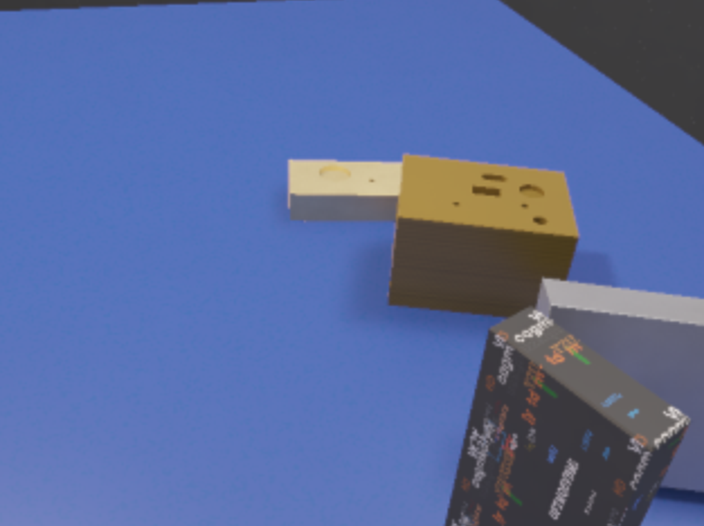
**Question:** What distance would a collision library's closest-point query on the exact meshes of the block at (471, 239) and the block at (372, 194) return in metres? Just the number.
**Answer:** 0.018

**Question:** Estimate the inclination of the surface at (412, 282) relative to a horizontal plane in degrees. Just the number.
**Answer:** 90

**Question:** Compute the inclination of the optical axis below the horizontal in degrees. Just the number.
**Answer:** 36

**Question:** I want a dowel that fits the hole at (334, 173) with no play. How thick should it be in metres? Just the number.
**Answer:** 0.022

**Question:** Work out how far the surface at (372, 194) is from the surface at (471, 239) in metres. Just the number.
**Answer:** 0.108

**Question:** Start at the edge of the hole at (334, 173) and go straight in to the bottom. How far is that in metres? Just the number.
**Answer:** 0.004

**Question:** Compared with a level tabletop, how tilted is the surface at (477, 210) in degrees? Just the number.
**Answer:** 0

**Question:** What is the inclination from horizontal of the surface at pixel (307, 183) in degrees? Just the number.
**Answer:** 2

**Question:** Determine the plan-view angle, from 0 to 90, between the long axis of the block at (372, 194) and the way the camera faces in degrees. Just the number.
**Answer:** 82

